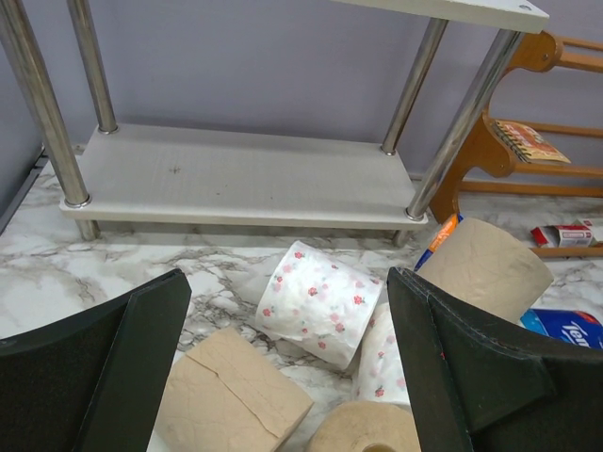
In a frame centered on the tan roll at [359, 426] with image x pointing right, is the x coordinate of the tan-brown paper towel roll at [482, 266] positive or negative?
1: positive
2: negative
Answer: 1
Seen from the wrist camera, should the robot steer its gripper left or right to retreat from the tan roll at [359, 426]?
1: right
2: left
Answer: 2
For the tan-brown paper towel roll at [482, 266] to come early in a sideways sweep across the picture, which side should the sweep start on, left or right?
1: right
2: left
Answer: 1
